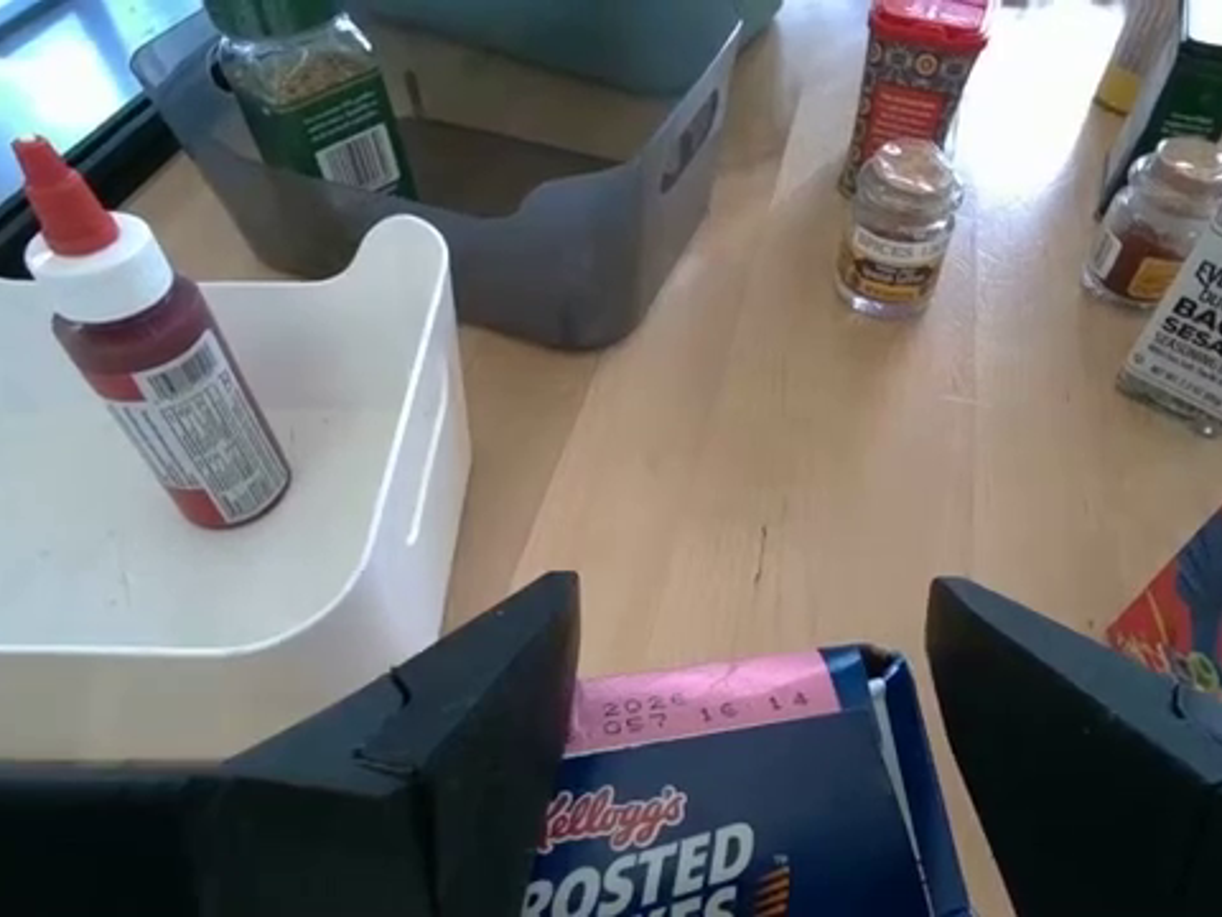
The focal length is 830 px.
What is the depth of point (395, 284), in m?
0.249
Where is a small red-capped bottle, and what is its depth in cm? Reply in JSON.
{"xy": [138, 332], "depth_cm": 20.4}
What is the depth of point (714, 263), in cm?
35.4
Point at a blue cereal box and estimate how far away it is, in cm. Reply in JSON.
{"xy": [749, 803], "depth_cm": 9.5}
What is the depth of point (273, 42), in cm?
27.2
